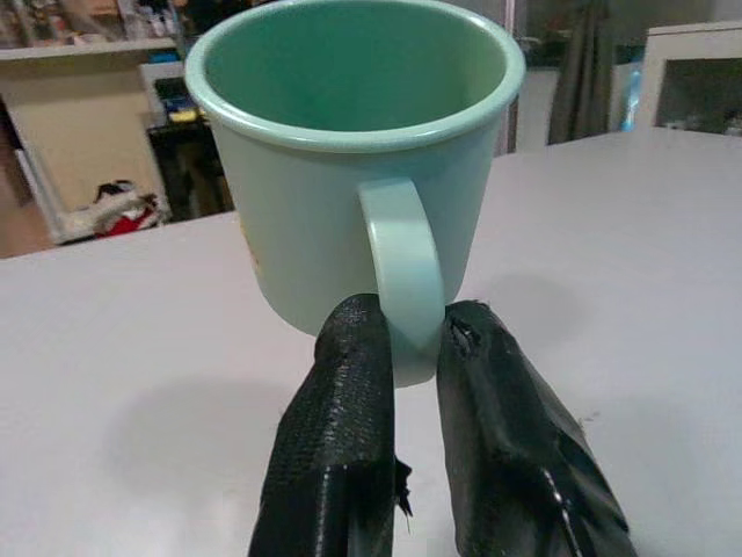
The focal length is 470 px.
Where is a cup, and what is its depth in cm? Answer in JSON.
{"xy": [354, 110], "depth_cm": 15.8}
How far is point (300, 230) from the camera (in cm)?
10.8
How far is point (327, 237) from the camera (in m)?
0.106
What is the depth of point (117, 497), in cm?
24.6
